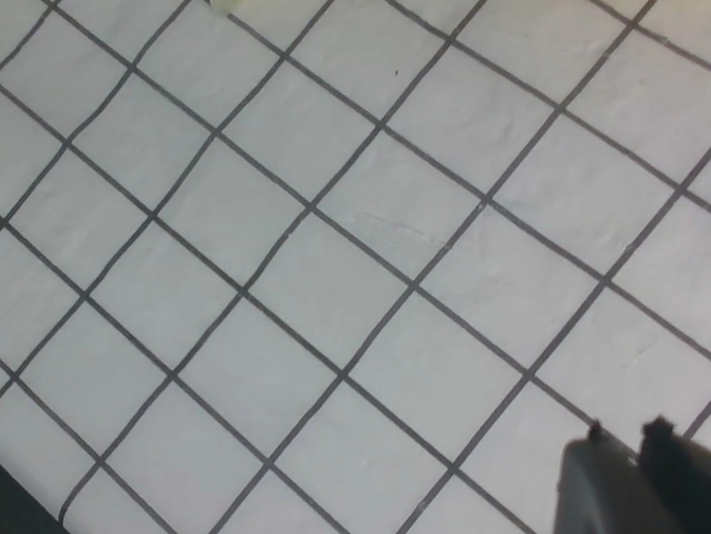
Need depth of the point at 288,112 from the camera. Don't use digits.
Answer:
thirty-six centimetres
For this image, determine the depth of the point at 262,319. Don't use digits.
Answer:
thirty-four centimetres
How far does the point at 304,1 lie from the point of view of this shot? Don't use digits.
Answer:
thirty-seven centimetres
How far from the point at 304,1 is the point at 116,233? Don't use digits.
Answer:
eleven centimetres
The point at 653,236 — depth? Don't use digits.
Answer:
thirty-three centimetres
